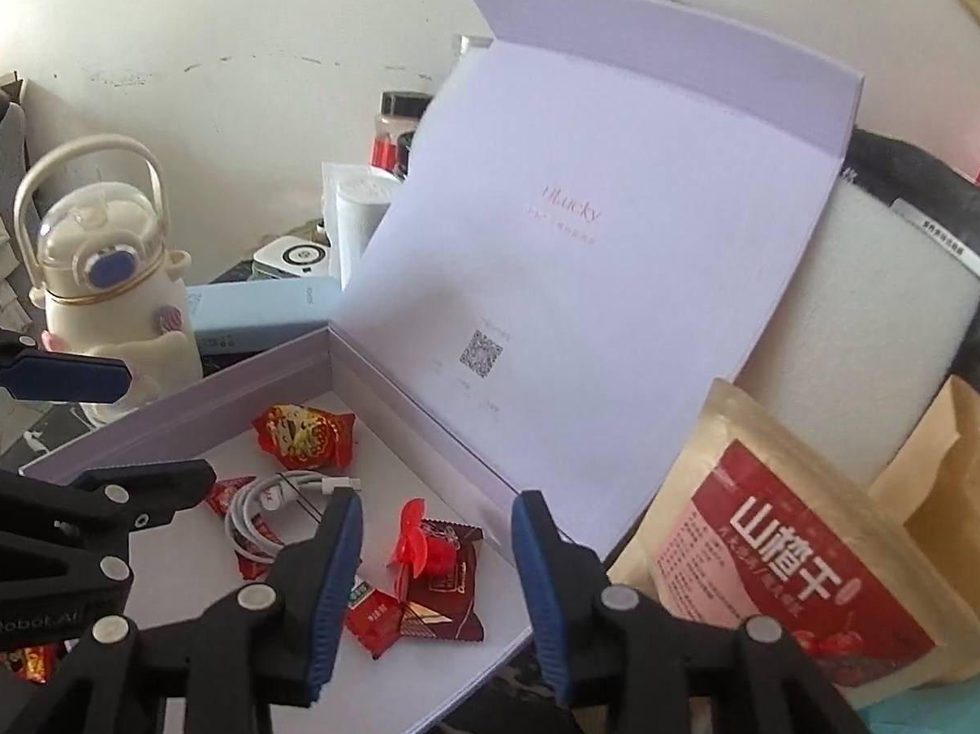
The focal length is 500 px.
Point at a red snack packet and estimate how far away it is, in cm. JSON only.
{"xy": [304, 437], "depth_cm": 28.7}
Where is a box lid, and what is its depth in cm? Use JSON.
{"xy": [589, 246], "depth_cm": 22.8}
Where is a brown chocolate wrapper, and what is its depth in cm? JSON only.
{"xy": [435, 605], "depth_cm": 23.4}
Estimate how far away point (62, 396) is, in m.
0.149
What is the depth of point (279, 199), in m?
0.585
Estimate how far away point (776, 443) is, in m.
0.122
